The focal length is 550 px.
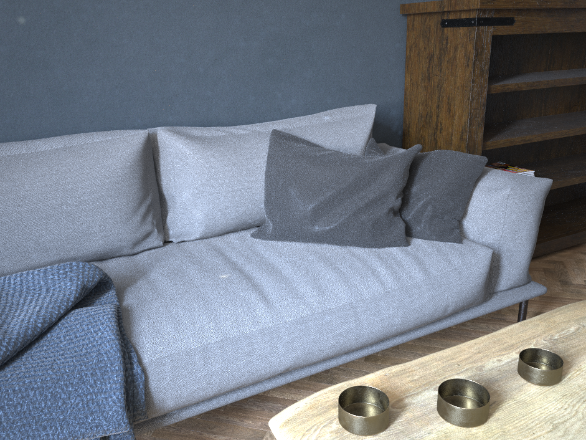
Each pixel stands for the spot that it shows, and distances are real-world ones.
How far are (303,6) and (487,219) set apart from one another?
1096 mm

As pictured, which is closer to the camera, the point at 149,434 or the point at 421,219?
the point at 149,434

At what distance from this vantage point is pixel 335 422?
77 centimetres

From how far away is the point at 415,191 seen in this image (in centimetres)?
183

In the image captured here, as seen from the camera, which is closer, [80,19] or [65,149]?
[65,149]

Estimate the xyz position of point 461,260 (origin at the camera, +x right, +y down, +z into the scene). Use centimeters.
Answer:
(52, 12, 171)

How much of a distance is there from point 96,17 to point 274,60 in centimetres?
67

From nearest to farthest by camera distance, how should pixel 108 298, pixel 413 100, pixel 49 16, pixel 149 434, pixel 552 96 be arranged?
pixel 108 298
pixel 149 434
pixel 49 16
pixel 413 100
pixel 552 96

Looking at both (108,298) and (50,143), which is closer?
(108,298)

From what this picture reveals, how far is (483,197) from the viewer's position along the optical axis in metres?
1.81

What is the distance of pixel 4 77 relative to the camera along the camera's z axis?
1.77 metres

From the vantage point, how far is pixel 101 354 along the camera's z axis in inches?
47.7

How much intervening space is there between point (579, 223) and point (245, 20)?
2.01 m

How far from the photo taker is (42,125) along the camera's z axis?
1.86m

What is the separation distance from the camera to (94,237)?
5.39 ft

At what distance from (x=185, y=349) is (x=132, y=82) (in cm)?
108

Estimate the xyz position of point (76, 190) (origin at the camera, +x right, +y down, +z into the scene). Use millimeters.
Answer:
(-625, -85, 1598)

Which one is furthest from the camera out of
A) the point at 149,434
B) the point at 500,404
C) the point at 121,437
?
the point at 149,434

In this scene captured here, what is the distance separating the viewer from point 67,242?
63.1 inches

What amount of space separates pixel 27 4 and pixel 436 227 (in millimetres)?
1473

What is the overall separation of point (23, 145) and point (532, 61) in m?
2.40

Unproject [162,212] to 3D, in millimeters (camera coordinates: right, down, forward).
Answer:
(-450, -24, 1911)

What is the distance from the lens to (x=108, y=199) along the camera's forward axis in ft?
5.41
